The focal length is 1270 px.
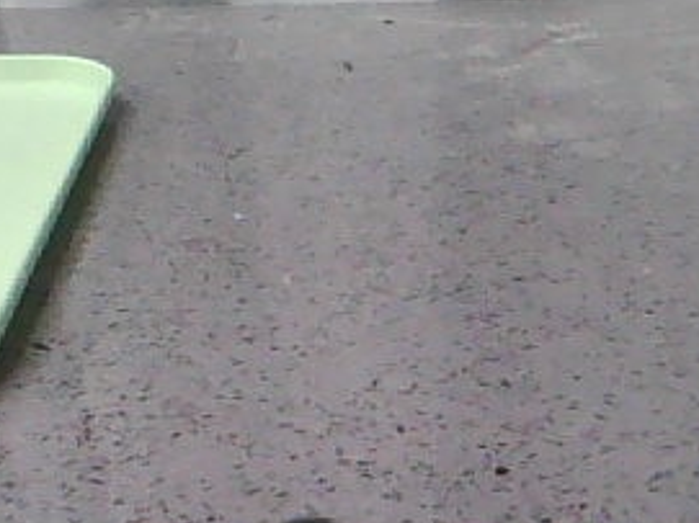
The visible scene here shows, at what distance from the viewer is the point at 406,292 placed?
35.5 centimetres

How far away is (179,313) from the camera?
1.124 feet

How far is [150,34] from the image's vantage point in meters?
0.598

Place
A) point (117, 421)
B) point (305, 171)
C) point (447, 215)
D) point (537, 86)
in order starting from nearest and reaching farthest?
point (117, 421) < point (447, 215) < point (305, 171) < point (537, 86)

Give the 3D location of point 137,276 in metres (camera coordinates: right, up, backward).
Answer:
(-0.061, -0.004, -0.362)

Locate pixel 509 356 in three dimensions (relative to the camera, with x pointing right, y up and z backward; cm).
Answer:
(4.0, -2.4, -32.2)

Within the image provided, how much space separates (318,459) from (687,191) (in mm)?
193

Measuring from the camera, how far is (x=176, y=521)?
260 mm

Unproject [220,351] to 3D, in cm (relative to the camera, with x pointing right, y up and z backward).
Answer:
(-3.3, -2.3, -32.4)

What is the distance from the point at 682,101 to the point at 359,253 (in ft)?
0.615

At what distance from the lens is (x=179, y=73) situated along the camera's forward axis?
1.781 ft

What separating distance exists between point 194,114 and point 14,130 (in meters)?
0.070

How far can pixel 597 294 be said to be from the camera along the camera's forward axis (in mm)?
353

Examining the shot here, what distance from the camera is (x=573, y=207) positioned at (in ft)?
1.342

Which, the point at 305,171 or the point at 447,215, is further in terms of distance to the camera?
the point at 305,171

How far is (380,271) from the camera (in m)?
0.366

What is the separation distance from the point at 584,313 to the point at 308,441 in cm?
9.6

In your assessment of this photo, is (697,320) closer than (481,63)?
Yes

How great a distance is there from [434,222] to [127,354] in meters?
0.119

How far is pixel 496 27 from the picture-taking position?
0.602 meters

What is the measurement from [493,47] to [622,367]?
0.920 ft

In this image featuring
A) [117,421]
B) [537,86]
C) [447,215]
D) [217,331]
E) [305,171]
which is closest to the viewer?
[117,421]

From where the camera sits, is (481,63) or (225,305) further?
(481,63)
